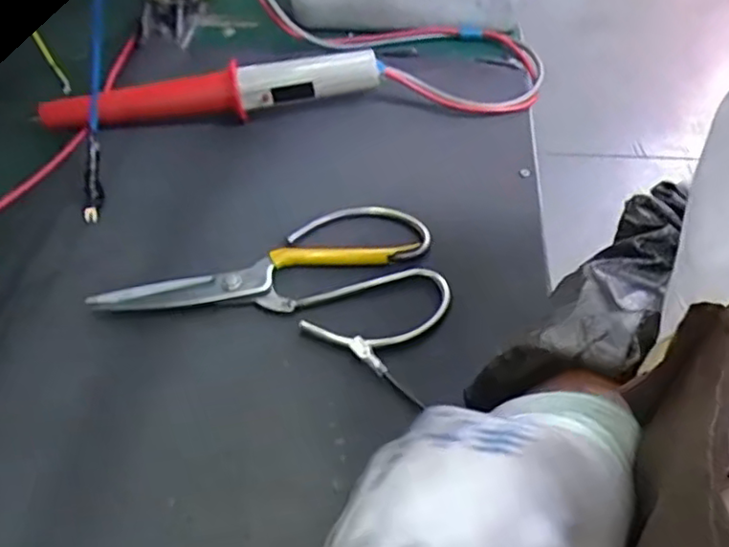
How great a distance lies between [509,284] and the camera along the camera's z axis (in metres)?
0.618

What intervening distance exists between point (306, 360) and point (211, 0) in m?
0.450

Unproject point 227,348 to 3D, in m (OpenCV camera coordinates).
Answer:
(-0.076, 0.042, 0.367)

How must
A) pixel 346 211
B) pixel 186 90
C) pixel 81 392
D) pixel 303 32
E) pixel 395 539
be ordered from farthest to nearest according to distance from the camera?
pixel 303 32, pixel 186 90, pixel 346 211, pixel 81 392, pixel 395 539

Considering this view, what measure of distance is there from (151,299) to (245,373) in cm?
7.8

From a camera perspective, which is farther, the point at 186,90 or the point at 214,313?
the point at 186,90

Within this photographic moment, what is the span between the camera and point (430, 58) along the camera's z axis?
1.890 ft

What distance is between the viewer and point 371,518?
174 mm

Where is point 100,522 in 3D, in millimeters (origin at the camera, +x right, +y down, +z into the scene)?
(-121, 114, 303)

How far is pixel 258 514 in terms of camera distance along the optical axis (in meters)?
0.307

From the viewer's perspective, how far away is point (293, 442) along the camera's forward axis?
331 mm

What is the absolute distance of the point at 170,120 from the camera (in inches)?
20.00

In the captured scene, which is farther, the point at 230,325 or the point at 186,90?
the point at 186,90

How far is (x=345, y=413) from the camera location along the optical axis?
1.129 ft

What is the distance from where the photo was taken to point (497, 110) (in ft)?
1.689

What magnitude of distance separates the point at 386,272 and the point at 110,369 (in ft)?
0.540

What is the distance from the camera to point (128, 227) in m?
0.451

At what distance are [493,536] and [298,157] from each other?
0.372 meters

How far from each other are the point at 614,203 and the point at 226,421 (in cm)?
142.6

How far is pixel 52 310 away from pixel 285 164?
18.8 centimetres

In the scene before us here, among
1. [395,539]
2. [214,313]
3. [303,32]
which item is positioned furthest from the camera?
[303,32]

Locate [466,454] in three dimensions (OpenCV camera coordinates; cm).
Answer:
(2.6, 4.7, 17.1)

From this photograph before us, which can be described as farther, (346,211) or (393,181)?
(393,181)
